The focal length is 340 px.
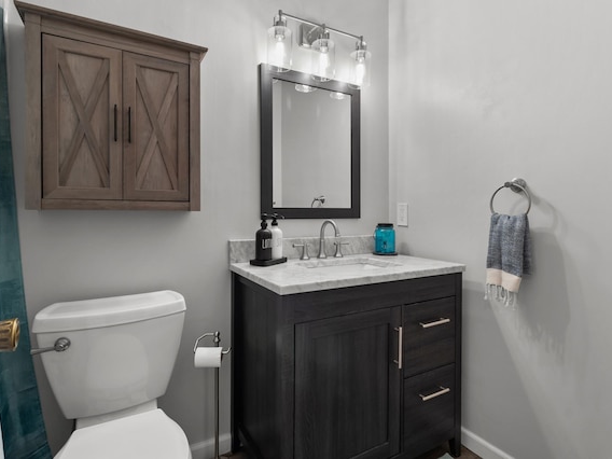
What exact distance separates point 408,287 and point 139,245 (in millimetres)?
1179

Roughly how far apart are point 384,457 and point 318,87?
1.83 meters

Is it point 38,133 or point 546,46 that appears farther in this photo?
point 546,46

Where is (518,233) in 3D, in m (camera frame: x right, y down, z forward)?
(0.86, 0.02, 1.42)

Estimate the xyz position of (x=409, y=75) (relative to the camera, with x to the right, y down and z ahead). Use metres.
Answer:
(0.61, -0.91, 2.05)

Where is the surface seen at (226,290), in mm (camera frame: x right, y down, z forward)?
(-389, 298, 1673)

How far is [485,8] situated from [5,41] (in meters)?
2.03

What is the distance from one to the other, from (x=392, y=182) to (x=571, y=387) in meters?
1.32

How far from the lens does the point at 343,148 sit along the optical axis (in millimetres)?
2030

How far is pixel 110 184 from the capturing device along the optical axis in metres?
1.28

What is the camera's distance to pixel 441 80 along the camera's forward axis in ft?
6.14

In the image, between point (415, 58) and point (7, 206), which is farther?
point (415, 58)

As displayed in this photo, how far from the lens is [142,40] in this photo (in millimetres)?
1312

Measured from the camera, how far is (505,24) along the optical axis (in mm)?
1567

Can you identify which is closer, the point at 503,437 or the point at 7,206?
the point at 7,206

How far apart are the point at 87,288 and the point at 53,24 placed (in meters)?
0.98

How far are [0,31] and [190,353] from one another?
1.45m

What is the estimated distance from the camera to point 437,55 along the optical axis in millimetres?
1887

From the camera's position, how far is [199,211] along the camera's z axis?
161cm

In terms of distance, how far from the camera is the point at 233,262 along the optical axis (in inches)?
65.8

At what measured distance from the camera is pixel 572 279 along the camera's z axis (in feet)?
4.50

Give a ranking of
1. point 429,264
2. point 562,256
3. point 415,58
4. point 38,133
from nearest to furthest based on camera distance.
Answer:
point 38,133 < point 562,256 < point 429,264 < point 415,58

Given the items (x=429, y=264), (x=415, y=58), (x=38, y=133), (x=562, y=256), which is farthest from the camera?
(x=415, y=58)
